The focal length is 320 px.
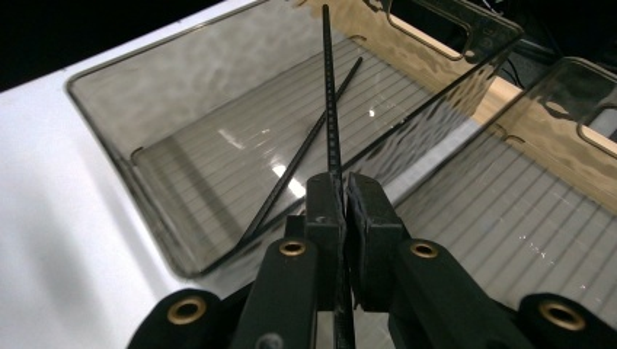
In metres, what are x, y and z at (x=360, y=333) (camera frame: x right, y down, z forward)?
(0.030, 0.092, 0.182)

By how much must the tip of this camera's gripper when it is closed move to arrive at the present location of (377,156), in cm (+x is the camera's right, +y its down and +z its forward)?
(2.9, -1.6, 6.1)

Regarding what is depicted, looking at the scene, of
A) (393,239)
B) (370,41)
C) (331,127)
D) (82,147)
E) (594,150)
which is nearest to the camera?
(393,239)

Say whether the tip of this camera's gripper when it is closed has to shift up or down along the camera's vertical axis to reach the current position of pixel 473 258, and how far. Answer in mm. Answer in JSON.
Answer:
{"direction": "down", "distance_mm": 48}

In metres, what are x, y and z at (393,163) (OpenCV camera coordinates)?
(0.056, -0.007, 0.207)

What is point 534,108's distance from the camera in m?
0.229

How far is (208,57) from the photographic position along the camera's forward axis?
0.241 m

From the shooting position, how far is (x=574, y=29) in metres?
1.149

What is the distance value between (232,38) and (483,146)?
215 mm

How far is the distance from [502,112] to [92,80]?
0.812ft

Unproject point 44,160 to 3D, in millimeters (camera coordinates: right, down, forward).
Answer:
(-212, -11, 252)

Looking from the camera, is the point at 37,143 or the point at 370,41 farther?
the point at 370,41

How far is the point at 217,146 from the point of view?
255 mm

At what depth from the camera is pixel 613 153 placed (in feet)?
0.692

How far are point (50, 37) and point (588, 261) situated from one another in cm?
54.2

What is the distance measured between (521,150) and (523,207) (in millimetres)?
53

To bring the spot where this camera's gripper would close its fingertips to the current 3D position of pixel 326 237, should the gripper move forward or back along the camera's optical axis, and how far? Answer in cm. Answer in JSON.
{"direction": "back", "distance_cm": 4.1}

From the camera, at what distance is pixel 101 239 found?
8.51 inches

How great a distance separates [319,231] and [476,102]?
0.768ft

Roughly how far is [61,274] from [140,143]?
104 millimetres

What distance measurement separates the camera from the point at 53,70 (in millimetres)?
352

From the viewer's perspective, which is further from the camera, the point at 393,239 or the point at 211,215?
the point at 211,215

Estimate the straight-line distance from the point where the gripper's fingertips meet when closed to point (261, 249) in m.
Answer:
0.046

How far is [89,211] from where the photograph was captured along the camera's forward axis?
22.7 cm

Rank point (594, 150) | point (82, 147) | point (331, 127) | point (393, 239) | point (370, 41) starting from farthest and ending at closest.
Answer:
point (370, 41) → point (82, 147) → point (594, 150) → point (331, 127) → point (393, 239)

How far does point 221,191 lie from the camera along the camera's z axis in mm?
234
